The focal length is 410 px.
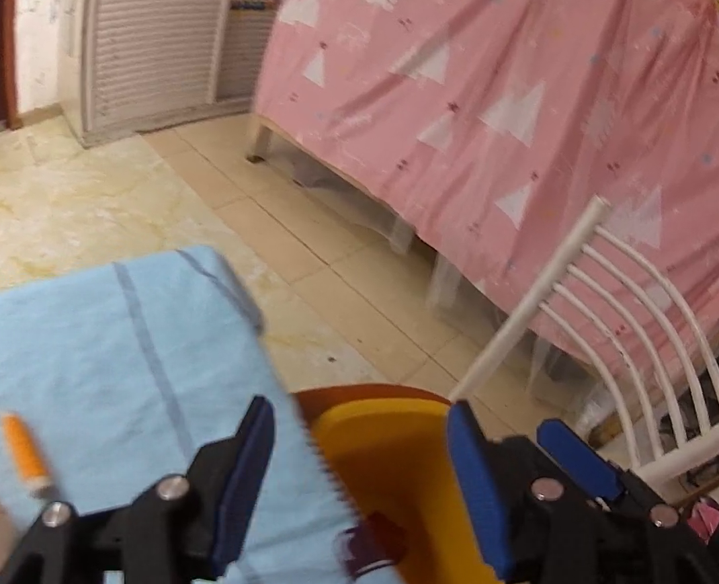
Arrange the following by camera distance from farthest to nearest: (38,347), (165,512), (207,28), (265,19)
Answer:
(265,19) > (207,28) > (38,347) > (165,512)

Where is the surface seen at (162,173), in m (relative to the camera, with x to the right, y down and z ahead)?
(-0.879, -0.541, 1.652)

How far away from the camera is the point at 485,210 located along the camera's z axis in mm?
1242

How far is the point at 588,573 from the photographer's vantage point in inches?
1.93

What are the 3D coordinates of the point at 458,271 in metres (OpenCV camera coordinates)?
(0.335, -0.070, 1.376)

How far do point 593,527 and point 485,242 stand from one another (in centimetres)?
126.8

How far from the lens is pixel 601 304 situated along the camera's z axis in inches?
42.50

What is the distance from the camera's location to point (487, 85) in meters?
1.15

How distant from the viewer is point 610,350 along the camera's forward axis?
105.4cm

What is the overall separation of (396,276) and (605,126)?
931mm

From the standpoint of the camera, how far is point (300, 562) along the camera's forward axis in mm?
187

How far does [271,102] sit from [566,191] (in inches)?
48.82

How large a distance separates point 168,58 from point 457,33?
4.665ft

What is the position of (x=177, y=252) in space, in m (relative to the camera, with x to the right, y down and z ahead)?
(-0.151, -0.034, 0.321)

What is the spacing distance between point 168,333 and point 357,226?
4.906ft

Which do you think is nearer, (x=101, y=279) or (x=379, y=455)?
(x=101, y=279)

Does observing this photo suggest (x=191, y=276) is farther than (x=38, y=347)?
Yes

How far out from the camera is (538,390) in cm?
132.2

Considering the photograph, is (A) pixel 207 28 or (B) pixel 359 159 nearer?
(B) pixel 359 159

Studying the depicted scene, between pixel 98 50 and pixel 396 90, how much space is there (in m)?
1.36

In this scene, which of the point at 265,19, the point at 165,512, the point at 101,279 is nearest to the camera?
the point at 165,512

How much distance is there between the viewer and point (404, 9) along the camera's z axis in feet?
3.91

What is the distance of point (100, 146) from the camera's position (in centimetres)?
167.7
